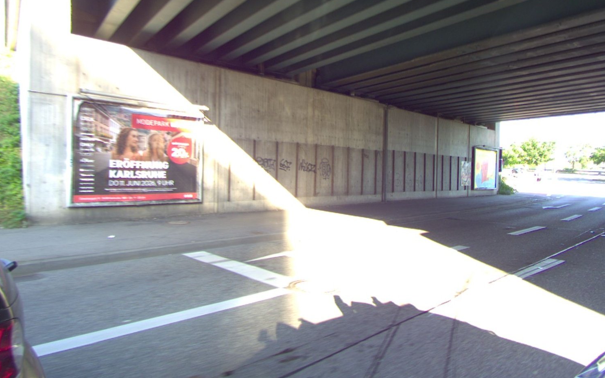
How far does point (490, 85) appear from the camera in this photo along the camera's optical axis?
18.2m

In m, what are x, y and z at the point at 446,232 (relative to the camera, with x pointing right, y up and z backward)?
(3.77, -1.10, -11.14)

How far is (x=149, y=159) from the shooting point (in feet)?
35.9

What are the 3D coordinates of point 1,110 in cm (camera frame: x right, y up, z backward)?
(-979, 245, -1223)

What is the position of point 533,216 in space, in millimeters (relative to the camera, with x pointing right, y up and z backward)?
(8559, -976, -16021)

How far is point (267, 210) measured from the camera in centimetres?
1391

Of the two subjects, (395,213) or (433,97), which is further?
(433,97)

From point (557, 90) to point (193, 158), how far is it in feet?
55.2

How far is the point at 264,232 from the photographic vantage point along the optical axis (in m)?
9.55

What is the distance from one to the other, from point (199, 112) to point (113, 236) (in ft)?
16.9

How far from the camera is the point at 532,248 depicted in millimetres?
8935

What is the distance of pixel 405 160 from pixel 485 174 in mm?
10013

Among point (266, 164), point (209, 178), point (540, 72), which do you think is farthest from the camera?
point (540, 72)

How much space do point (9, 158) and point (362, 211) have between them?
11.1 m

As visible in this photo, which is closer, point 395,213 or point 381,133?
point 395,213

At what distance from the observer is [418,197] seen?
21.4 meters

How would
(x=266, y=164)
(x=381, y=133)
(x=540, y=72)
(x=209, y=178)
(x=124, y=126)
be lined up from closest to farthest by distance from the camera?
(x=124, y=126), (x=209, y=178), (x=266, y=164), (x=540, y=72), (x=381, y=133)

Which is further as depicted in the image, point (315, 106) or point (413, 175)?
point (413, 175)

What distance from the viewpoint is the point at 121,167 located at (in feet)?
34.0

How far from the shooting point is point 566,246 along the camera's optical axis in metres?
9.46

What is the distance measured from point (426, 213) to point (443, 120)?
34.2 ft

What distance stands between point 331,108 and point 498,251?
378 inches

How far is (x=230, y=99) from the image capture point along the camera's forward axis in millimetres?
13045
